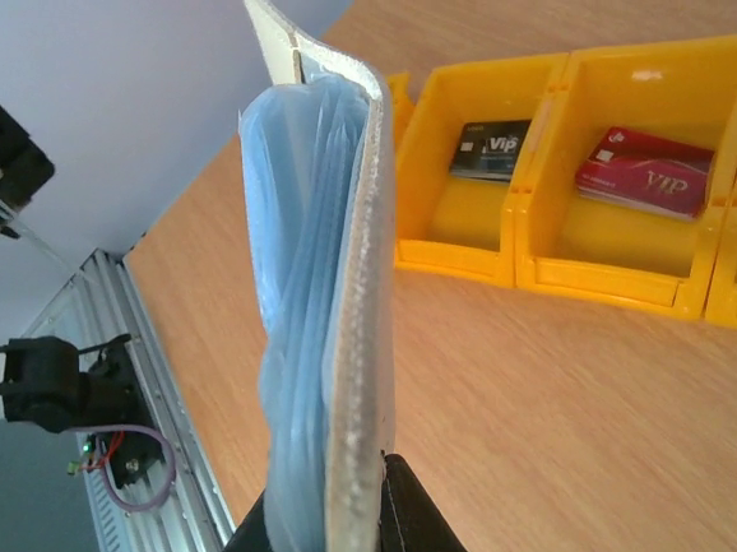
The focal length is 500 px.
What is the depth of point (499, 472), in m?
0.369
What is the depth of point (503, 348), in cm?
40.2
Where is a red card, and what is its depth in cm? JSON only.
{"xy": [640, 171], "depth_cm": 38.0}
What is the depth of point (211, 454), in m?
0.526
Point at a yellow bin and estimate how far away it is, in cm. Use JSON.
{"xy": [685, 92], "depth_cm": 35.7}
